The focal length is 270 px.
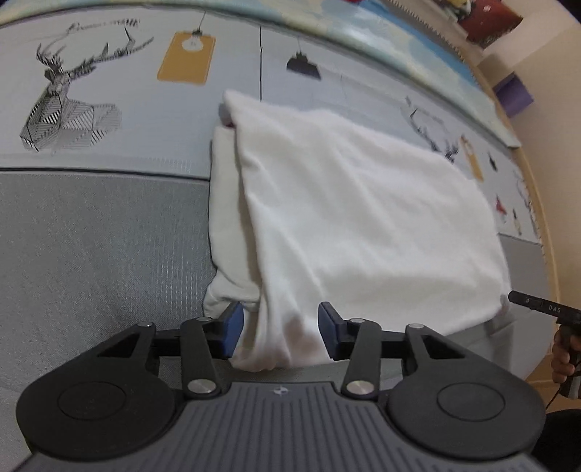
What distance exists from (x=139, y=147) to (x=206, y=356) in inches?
7.09

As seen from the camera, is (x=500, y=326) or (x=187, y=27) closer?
(x=187, y=27)

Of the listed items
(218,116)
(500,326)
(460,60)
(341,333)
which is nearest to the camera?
(341,333)

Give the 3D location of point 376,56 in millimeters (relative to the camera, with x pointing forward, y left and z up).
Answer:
(412, -185, 367)

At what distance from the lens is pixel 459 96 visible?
0.560 m

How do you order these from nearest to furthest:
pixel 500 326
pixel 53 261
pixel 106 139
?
pixel 53 261
pixel 106 139
pixel 500 326

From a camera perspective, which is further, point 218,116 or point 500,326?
point 500,326

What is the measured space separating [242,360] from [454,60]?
1.309m

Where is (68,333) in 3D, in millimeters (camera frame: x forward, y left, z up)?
(130, 140, -59)

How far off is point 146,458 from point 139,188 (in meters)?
0.181

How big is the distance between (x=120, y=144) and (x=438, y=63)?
0.877 m

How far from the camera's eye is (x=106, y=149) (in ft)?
0.564

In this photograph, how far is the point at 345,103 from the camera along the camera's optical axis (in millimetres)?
306

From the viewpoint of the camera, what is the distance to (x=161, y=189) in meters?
0.183

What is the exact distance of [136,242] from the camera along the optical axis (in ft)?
0.546

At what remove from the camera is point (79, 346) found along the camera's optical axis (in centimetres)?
13.1

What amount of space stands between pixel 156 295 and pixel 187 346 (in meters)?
0.099

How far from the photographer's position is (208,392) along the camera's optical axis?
58 millimetres

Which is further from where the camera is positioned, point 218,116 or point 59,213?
point 218,116

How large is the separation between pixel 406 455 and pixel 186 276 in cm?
16.5

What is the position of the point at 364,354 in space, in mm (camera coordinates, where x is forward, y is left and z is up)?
(76, -25, -34)

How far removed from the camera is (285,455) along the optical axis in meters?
0.040

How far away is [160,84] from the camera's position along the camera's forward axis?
8.15 inches
